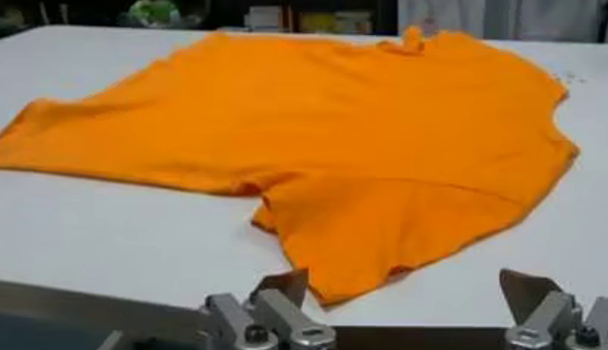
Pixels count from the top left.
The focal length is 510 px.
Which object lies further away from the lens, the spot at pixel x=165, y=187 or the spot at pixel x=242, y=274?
The spot at pixel x=165, y=187
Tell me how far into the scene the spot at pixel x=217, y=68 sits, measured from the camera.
Approximately 27.5 in
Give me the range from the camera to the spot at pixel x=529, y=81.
Approximately 22.3 in
